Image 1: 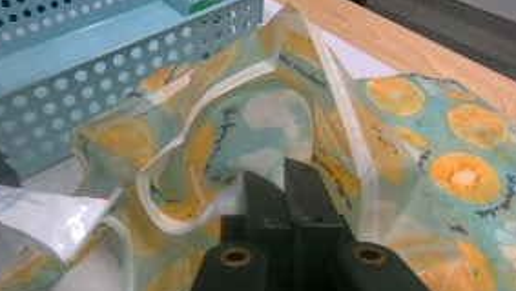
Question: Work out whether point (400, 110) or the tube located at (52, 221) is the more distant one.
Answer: Point (400, 110).

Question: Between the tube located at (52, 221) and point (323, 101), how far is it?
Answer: 121 millimeters.

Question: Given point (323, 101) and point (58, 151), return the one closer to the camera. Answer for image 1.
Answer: Point (323, 101).

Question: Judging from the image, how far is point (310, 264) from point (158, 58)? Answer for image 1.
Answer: 271 millimeters.

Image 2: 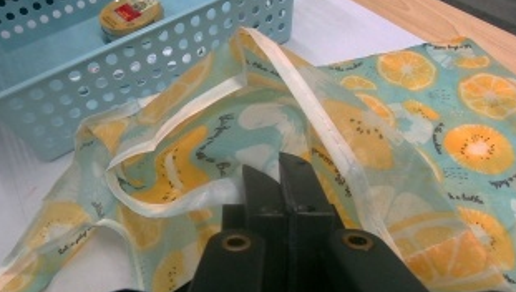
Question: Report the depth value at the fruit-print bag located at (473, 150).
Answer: 285 millimeters.

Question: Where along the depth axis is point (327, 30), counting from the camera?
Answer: 402 millimeters.

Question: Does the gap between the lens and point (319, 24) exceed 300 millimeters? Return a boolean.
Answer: True

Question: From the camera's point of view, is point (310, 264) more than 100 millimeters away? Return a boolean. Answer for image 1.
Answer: False

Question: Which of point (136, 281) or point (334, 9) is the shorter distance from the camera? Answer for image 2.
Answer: Point (136, 281).

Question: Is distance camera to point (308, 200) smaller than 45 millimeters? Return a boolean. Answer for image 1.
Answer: False

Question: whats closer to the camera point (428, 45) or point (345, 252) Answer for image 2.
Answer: Point (345, 252).

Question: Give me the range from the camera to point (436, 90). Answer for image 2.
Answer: 323 millimeters.

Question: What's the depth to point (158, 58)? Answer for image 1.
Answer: 316 millimeters.

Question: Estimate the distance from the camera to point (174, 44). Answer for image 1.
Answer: 317 millimeters.

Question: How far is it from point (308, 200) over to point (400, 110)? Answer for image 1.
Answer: 279 millimeters.

